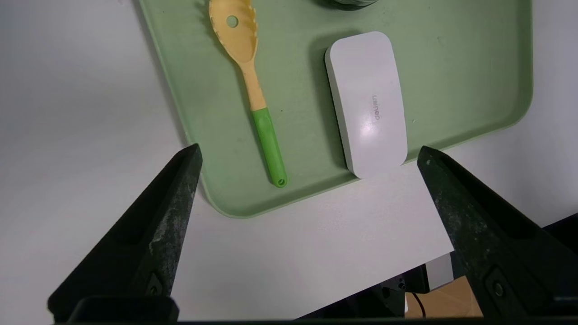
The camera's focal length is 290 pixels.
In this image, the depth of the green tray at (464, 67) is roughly 0.31 m.
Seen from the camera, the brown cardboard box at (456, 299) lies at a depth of 0.53 m.
